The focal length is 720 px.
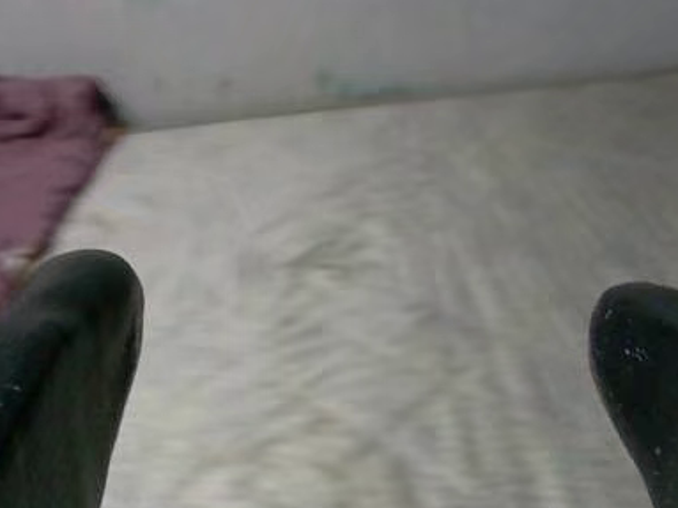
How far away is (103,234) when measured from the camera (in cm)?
98.1

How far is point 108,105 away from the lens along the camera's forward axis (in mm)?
1297

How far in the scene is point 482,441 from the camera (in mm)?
593

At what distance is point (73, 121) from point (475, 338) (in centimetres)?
82.6

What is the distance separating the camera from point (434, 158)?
108.8 cm

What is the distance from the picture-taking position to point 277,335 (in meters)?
0.748

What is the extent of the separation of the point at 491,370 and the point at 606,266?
22.4 cm

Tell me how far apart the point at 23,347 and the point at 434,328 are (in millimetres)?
675

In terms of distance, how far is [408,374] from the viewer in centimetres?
67.5

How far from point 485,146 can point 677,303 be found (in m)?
1.050

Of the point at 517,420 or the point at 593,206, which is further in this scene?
the point at 593,206

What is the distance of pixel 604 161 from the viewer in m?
1.020

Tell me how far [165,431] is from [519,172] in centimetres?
61.7

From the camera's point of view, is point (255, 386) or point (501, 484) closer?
point (501, 484)

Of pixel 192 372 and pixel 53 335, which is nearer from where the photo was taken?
pixel 53 335

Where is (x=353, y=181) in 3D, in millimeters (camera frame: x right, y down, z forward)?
(19, -103, 1040)

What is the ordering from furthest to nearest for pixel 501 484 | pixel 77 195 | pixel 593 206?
pixel 77 195 → pixel 593 206 → pixel 501 484

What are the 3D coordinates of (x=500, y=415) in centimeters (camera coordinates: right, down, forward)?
(13.7, 13.8, 61.8)

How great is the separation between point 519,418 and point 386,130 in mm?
686

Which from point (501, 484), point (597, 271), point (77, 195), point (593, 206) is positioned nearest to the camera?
point (501, 484)

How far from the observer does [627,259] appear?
2.658 ft

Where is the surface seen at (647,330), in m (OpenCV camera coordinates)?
(0.038, 0.010, 0.091)

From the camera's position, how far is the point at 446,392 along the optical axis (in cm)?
64.9
